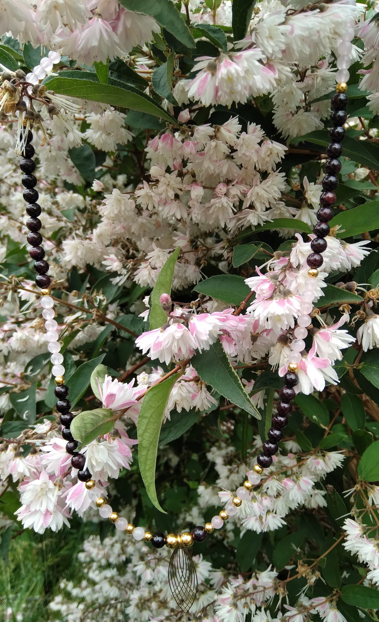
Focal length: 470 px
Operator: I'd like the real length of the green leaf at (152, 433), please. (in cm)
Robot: 6.6 cm
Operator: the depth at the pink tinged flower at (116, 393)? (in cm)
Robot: 26.7 cm
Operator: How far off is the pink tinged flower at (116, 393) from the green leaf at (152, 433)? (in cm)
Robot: 3.2 cm
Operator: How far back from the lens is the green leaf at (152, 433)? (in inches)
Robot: 9.9 in
